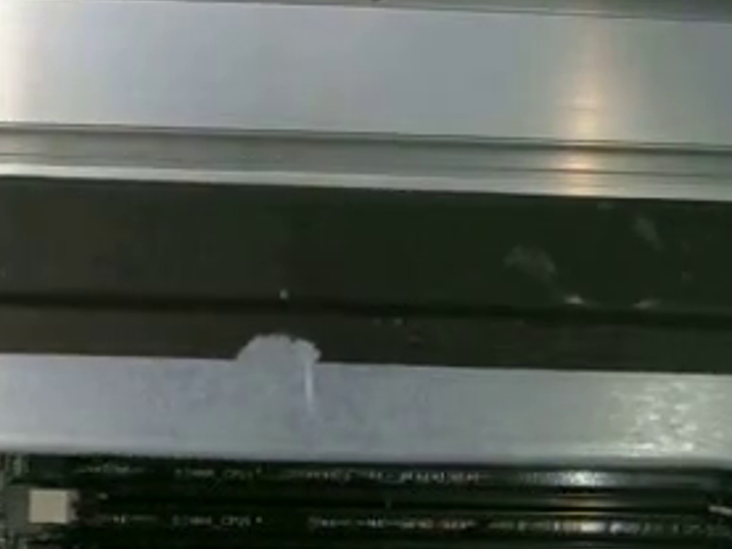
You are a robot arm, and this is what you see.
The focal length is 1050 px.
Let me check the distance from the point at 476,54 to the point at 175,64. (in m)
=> 0.072
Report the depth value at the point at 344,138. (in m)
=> 0.252
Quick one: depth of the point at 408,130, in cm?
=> 25.5
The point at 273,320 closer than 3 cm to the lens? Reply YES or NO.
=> NO
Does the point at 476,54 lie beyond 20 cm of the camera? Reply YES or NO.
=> YES
